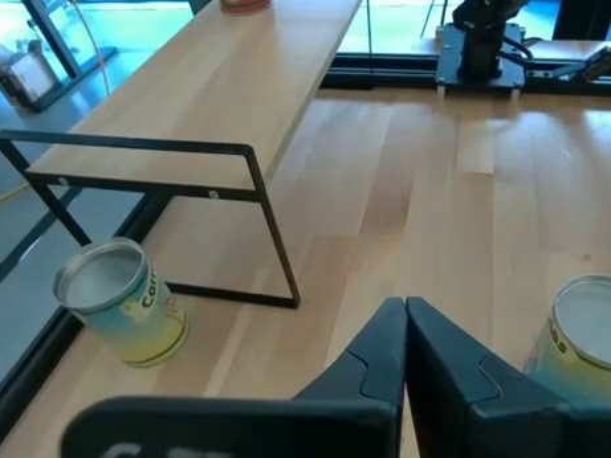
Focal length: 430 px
To start with the rightmost of the two items in the image, which should the arm pick up, the yellowish can seen at (x=603, y=338) or the blue-labelled can seen at (x=111, y=290)? the yellowish can
Which half of the picture would contain the yellowish can seen at (x=603, y=338), right or left, after a flip that keeps the left and right edges where they are? right
